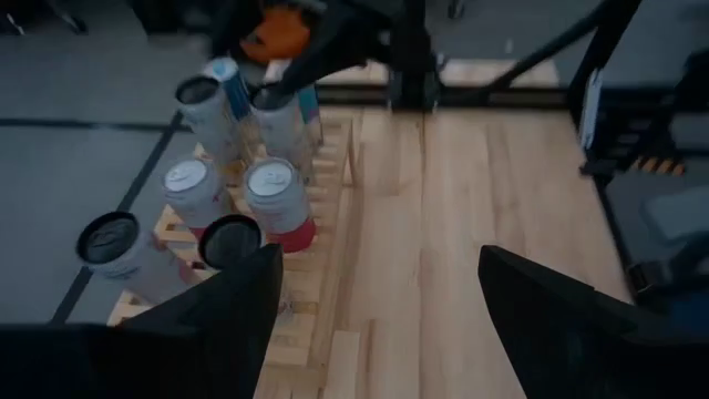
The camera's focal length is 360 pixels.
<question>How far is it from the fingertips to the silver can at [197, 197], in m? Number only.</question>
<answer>0.344</answer>
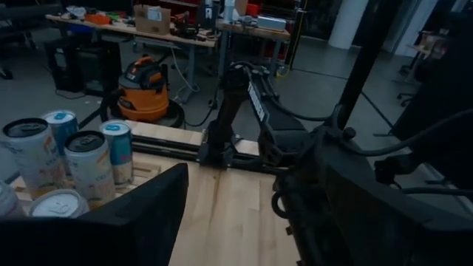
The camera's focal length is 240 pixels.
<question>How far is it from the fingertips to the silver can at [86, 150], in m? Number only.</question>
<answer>0.333</answer>
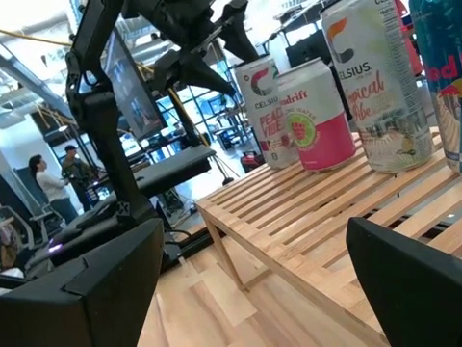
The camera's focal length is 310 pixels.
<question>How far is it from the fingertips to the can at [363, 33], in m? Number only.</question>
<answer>0.212</answer>
